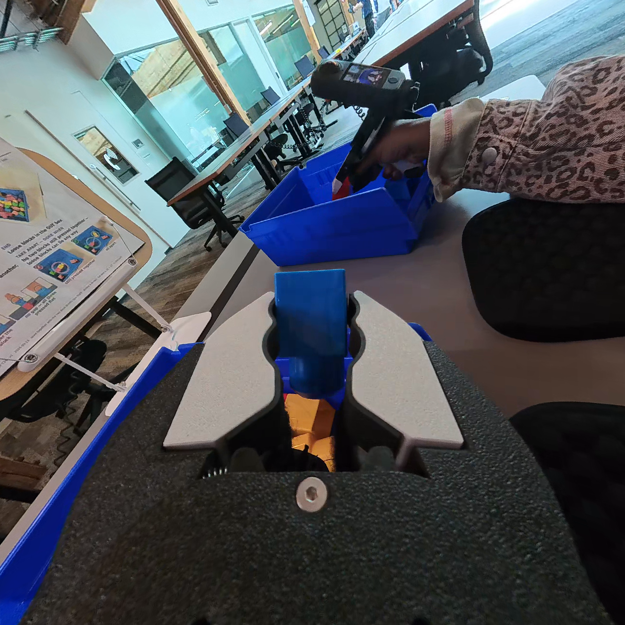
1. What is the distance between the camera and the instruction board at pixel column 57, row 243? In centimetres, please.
39.5 centimeters.
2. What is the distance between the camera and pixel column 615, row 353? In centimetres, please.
17.4 centimeters.
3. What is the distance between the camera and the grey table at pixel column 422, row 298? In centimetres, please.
28.7 centimeters.
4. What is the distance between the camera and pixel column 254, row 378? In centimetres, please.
7.9 centimeters.
